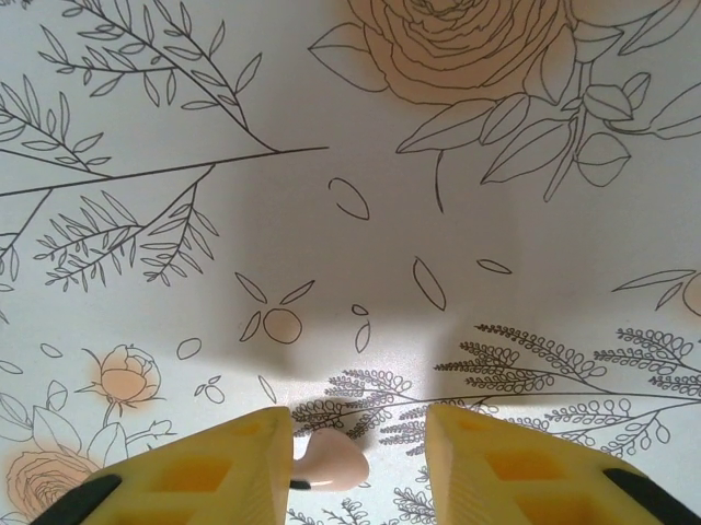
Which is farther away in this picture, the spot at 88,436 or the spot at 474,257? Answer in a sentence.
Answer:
The spot at 88,436 is more distant.
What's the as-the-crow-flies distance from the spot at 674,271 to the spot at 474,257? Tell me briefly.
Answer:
Roughly 3.9 centimeters.
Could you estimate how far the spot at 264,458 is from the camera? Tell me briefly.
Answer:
Depth: 6.9 centimeters.
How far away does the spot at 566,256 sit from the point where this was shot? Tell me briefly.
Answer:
Around 8.5 centimeters.
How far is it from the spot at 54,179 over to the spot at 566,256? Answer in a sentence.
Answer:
I'd say 11.2 centimeters.
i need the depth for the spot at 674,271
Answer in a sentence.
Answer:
It's roughly 8.3 centimeters from the lens.
